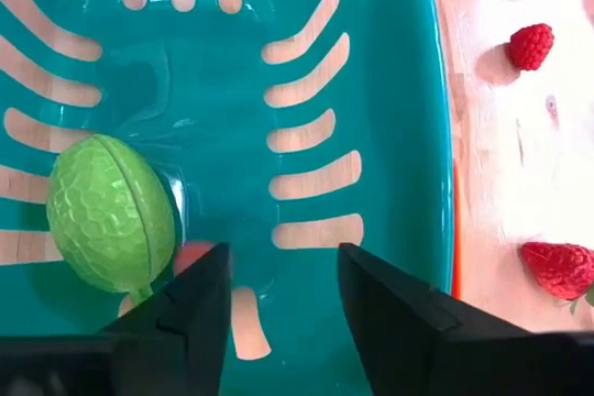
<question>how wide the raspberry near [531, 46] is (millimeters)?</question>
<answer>Probably around 24 mm.</answer>
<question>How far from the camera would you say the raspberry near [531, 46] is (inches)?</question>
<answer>The depth is 8.6 in.</answer>
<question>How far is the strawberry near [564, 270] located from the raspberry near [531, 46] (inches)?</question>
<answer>Around 5.3 in, point to point.</answer>
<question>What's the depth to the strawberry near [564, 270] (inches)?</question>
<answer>The strawberry near [564, 270] sits about 7.6 in away.</answer>
